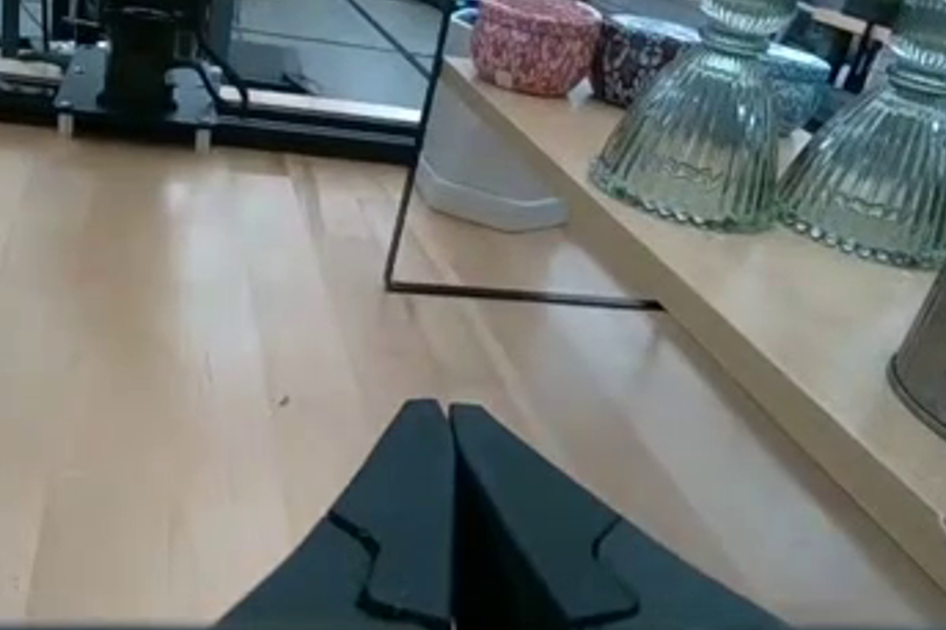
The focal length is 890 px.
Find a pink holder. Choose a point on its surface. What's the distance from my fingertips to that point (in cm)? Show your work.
Where the fingertips would meet: at (449, 446), depth ~ 10.9 cm
Pink holder: at (532, 39), depth ~ 42.7 cm
Forward = object depth - fingertip depth = 42.7 - 10.9 = 31.8 cm
Right of the fingertips ~ 7.1 cm
Down from the fingertips ~ -14.1 cm
Distance = sqrt(forward**2 + right**2 + down**2) = sqrt(31.8**2 + 7.1**2 + (-14.1)**2) = 35.5 cm
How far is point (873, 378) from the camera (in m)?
0.221
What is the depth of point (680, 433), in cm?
46.3
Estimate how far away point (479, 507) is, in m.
0.082
